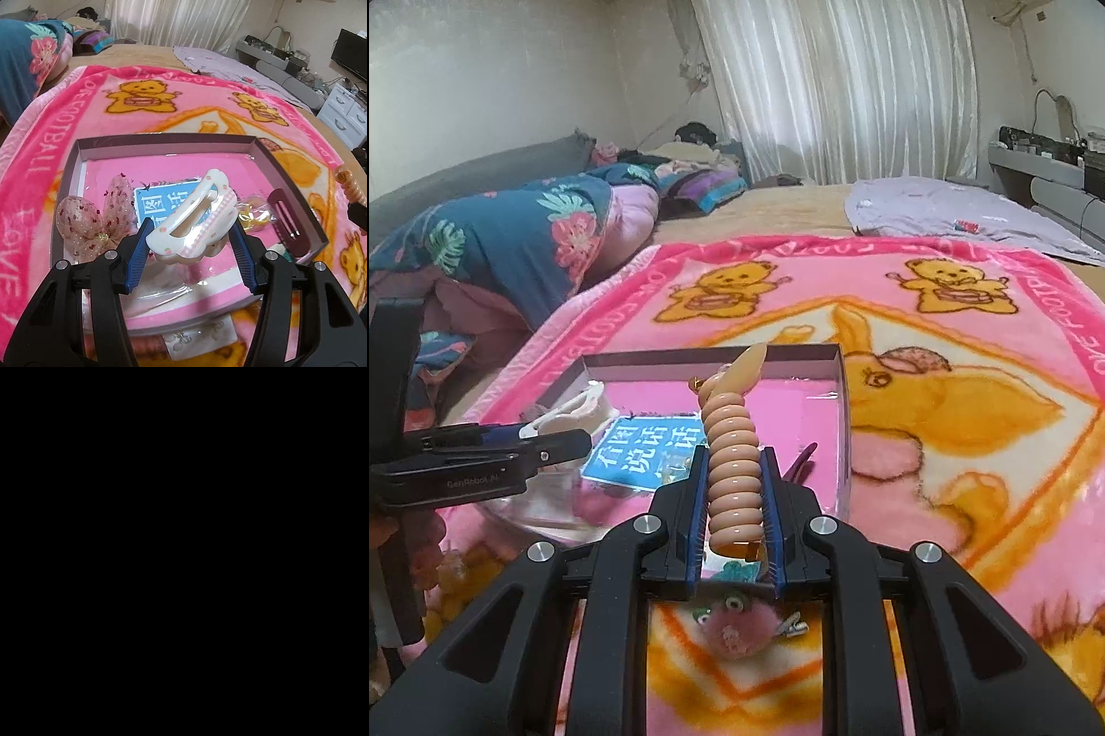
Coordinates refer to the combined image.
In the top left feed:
farther from camera (the maroon hair clip located at x=286, y=220 vs the shallow grey box located at x=162, y=141) = The shallow grey box.
further back: the pink teddy-bear blanket located at x=49, y=169 or the dotted tulle bow located at x=97, y=217 = The pink teddy-bear blanket.
the pink teddy-bear blanket located at x=49, y=169 ↔ the shallow grey box located at x=162, y=141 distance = 18.1 centimetres.
the surface at x=145, y=247 camera range = 9.7 centimetres.
the surface at x=205, y=35 depth estimate = 186.0 centimetres.
